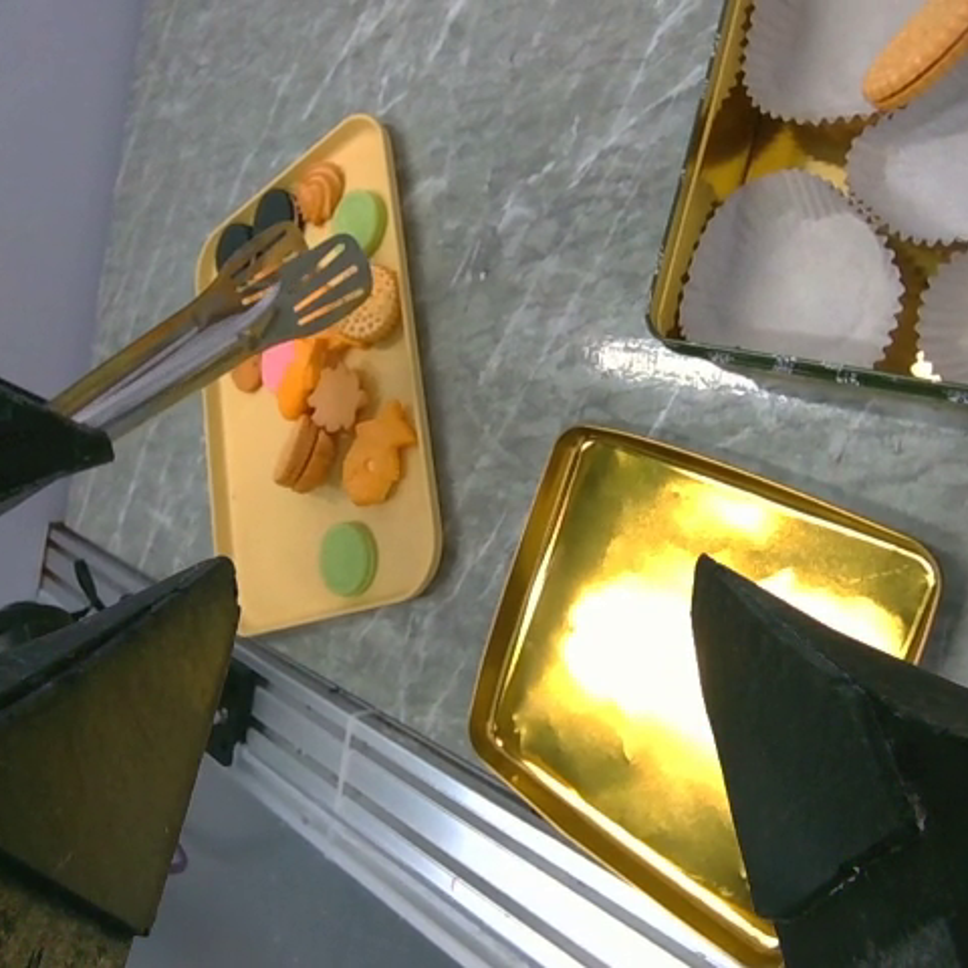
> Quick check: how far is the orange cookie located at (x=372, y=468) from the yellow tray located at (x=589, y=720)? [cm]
Around 18.7 cm.
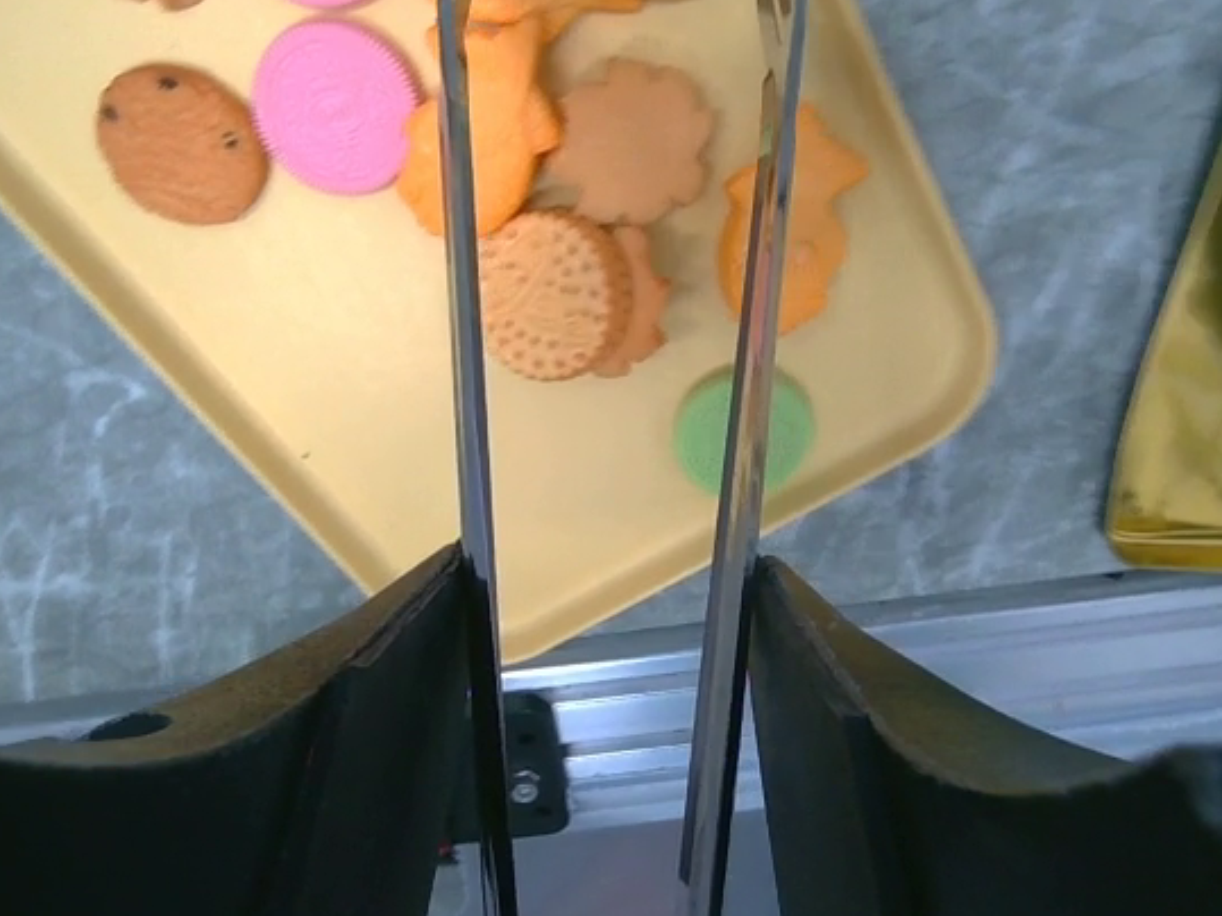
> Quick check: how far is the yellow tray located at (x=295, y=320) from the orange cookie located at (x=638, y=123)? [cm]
Around 11.9 cm.
